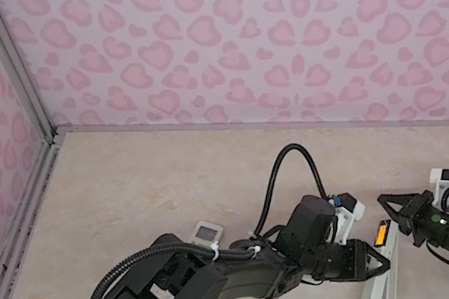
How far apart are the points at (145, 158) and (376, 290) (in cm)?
59.0
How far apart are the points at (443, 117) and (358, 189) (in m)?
0.318
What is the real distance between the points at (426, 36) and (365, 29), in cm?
13.2
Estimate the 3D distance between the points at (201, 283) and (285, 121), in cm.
75.5
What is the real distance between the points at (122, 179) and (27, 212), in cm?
20.7
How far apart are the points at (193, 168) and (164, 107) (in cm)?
17.6
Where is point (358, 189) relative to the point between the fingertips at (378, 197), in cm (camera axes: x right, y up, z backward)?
-1.6, 1.0, -12.4
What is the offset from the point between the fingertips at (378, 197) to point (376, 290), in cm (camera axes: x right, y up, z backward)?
-2.4, -15.3, 10.0
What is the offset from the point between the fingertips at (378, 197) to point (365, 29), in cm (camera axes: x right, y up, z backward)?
-1.1, 33.9, -7.8
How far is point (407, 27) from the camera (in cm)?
107.3
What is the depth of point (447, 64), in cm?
114.0
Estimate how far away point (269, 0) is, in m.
1.023
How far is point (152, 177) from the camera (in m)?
1.141
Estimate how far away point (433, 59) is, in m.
1.136
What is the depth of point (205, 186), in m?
1.123
